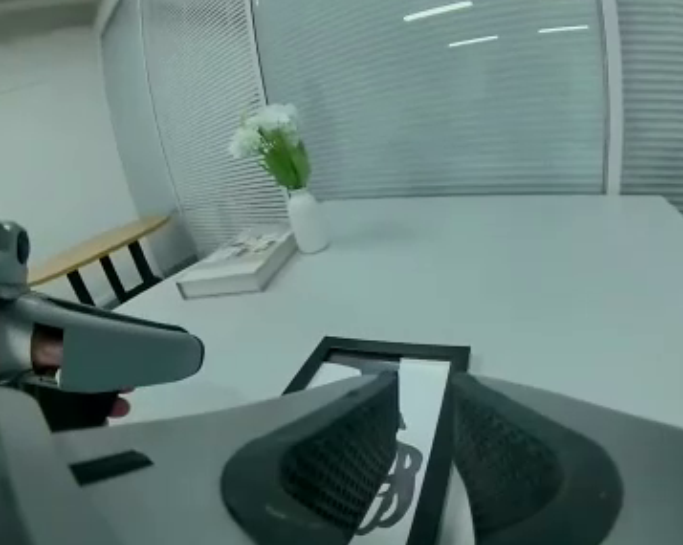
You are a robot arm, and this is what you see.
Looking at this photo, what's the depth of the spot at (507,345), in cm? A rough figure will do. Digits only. 24
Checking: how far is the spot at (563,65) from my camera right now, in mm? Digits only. 405
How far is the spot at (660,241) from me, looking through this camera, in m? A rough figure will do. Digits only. 0.26
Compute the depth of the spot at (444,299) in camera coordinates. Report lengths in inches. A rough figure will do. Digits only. 13
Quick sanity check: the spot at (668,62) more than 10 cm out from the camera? yes
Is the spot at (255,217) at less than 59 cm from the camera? no
